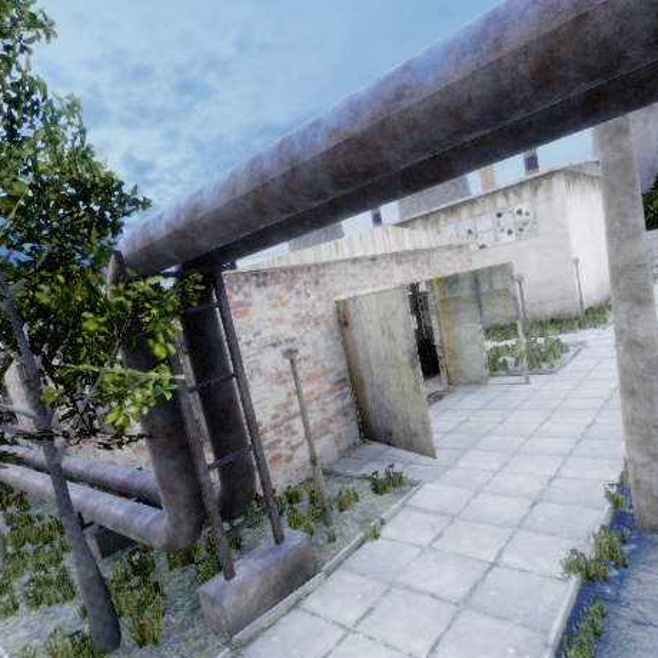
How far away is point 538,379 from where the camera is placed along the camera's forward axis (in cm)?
1568

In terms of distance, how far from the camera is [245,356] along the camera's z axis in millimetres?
9754

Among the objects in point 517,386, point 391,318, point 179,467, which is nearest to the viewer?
point 179,467

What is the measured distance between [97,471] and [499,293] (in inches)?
498

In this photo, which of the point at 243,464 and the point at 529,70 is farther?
the point at 243,464

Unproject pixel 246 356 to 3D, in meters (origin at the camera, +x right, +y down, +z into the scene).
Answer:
(-1.81, 0.64, 9.79)

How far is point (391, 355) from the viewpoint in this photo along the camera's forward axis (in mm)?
10772

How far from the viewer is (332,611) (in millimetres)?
5773

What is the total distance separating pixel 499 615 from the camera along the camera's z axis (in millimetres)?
5262

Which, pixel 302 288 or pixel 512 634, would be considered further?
pixel 302 288

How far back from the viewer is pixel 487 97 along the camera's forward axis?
2756mm

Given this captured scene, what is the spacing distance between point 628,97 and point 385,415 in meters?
8.95

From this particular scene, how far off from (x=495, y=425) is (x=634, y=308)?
639cm

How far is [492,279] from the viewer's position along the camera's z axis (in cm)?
1511

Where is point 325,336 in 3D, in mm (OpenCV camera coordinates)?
(-134, 262, 11861)

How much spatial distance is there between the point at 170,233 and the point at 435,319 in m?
13.2

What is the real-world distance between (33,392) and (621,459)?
9.93 m

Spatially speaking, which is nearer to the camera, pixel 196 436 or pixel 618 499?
pixel 196 436

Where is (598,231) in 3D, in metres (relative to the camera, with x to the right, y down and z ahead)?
(16.89, -5.94, 31.52)

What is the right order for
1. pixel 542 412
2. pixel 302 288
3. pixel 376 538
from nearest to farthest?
pixel 376 538 < pixel 302 288 < pixel 542 412

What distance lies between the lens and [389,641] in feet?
16.7

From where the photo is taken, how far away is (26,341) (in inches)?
225

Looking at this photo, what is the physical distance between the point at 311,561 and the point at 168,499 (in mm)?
2421
